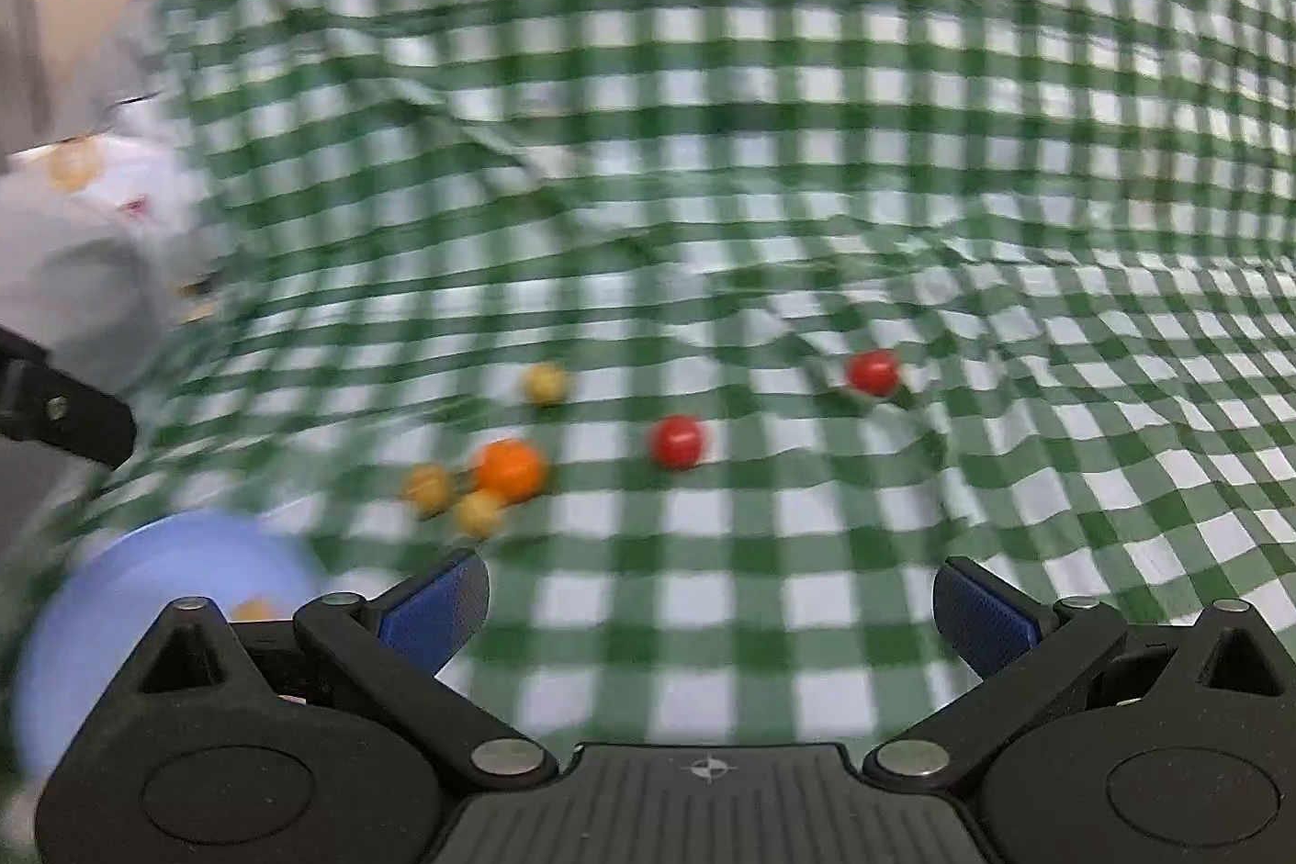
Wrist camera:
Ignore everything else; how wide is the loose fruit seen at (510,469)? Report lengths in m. 0.042 metres
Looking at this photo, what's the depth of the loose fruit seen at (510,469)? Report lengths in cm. 36.4 centimetres
